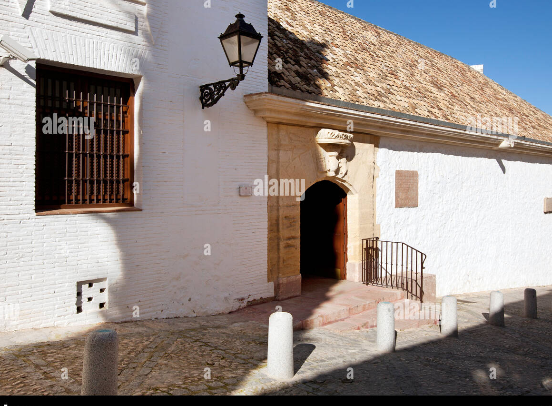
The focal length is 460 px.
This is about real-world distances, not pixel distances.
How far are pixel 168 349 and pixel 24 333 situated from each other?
1576 mm

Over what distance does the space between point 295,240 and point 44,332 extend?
13.7 feet

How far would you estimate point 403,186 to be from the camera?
10198 millimetres

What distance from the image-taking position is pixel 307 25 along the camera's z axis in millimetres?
11111

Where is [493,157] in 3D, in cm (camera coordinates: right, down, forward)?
(600, -126, 1272)

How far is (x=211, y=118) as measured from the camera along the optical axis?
6789mm

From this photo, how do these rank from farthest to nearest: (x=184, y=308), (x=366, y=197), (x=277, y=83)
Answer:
1. (x=366, y=197)
2. (x=277, y=83)
3. (x=184, y=308)

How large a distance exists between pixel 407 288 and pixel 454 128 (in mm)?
4733

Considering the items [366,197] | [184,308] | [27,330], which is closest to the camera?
[27,330]

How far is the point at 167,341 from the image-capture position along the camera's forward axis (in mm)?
5238

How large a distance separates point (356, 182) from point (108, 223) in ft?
16.3

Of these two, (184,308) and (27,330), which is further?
(184,308)

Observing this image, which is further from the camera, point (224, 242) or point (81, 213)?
point (224, 242)

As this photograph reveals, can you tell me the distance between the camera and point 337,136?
828 centimetres

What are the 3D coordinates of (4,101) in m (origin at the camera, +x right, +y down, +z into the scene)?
(-2.94, -1.10, 5.04)

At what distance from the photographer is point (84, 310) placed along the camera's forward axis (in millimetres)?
5567

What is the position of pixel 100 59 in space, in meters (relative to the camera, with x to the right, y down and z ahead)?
(-2.16, -1.76, 5.73)

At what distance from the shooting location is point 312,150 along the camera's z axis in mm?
8191

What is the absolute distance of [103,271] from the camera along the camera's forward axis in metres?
5.73

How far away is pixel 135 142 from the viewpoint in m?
6.11

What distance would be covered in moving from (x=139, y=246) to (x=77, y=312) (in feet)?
3.52

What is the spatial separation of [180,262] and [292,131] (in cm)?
300
